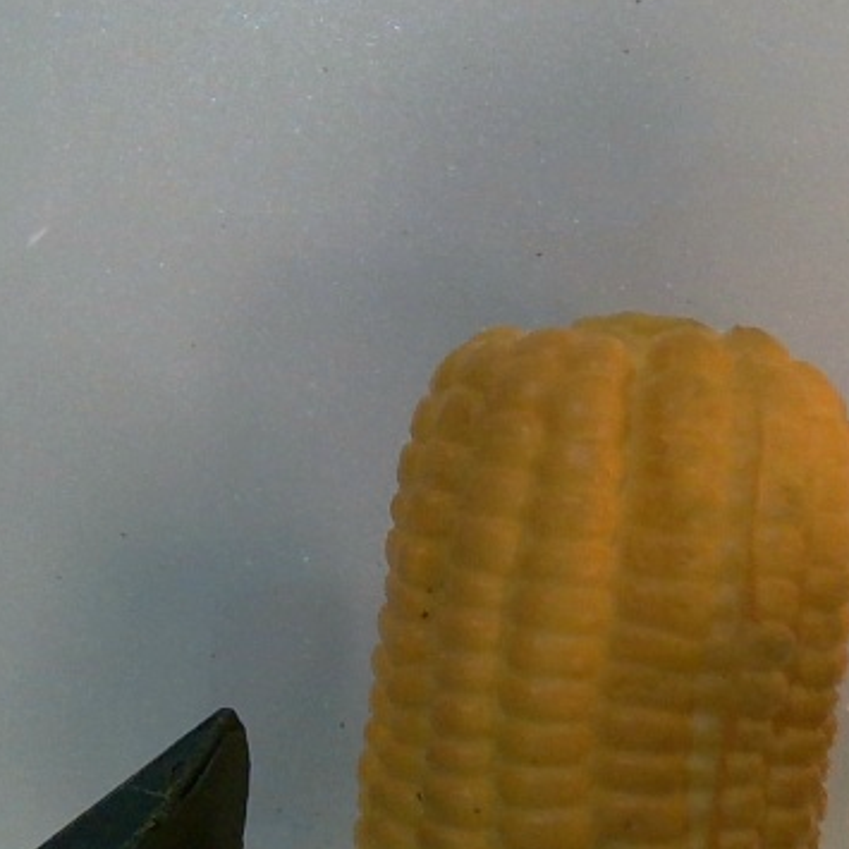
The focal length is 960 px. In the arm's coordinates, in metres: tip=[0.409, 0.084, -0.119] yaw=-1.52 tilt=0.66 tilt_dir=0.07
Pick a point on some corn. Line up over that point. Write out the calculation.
Corn: at (611, 658)
Going straight down, the gripper lands at: (635, 750)
Error right in the picture: about -0.003 m
Error up in the picture: about 0.010 m
Picture right, in the arm's axes = (cos(yaw), sin(yaw)) = (cos(-1.52), sin(-1.52)) = (0.051, -0.999)
Picture up, in the arm's axes = (-sin(yaw), cos(yaw)) = (0.999, 0.051)
Move = error right * picture right + error up * picture up = -0.003 * (0.051, -0.999) + 0.010 * (0.999, 0.051) = (0.010, 0.004) m
New position = tip + move = (0.409, 0.084) + (0.010, 0.004) = (0.419, 0.088) m
Distance to move = sqrt(0.010^2 + 0.004^2) = 0.011 m
Lined up already (within 0.02 m)? 0.011 < 0.02, so yes
